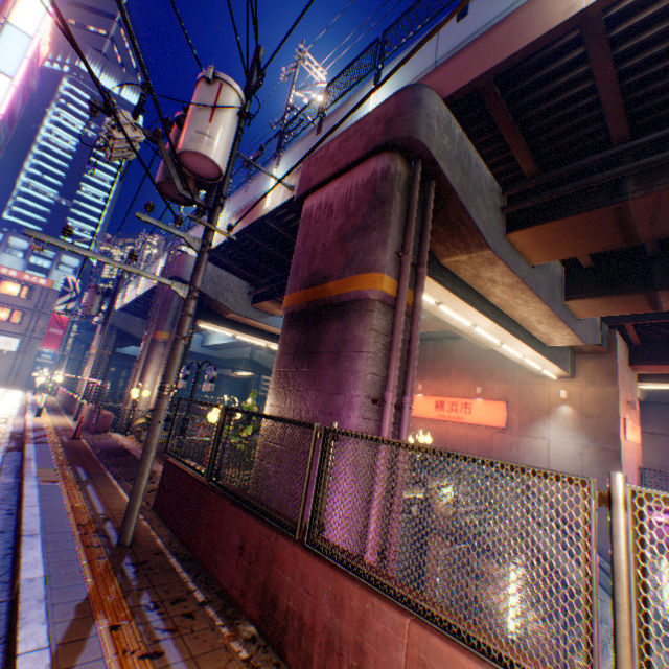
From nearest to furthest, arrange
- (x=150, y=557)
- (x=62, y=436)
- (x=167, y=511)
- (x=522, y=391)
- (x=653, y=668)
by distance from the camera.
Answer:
(x=653, y=668) < (x=150, y=557) < (x=167, y=511) < (x=62, y=436) < (x=522, y=391)

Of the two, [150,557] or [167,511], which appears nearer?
[150,557]

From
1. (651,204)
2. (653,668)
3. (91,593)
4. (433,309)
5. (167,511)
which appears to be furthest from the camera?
(433,309)

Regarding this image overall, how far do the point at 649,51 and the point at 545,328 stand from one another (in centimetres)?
907

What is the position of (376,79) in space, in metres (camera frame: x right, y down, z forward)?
(1.18, -7.11, 9.34)

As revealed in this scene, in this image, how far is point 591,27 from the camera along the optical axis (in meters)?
5.62

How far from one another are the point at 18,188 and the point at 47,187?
4.18 m

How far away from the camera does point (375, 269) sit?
6348mm

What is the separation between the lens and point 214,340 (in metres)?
36.4

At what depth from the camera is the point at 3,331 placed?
121ft

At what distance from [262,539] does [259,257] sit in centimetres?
1464

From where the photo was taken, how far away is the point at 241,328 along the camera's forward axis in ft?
67.1

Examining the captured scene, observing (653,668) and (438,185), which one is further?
(438,185)

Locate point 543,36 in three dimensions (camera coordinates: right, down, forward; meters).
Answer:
(3.64, -5.21, 5.84)

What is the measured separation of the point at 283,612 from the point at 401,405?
11.9ft

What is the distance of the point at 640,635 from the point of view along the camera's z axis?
5.41ft

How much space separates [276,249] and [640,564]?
15.5 meters

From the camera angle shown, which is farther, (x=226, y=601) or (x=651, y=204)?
(x=651, y=204)

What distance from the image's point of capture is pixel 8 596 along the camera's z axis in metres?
3.84

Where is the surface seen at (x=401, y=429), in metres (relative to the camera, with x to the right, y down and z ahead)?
(1.22, 1.71, 6.05)

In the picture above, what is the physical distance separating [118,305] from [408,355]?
36.8m

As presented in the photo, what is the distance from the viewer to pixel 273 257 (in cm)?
1653

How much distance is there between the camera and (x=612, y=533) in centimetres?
192
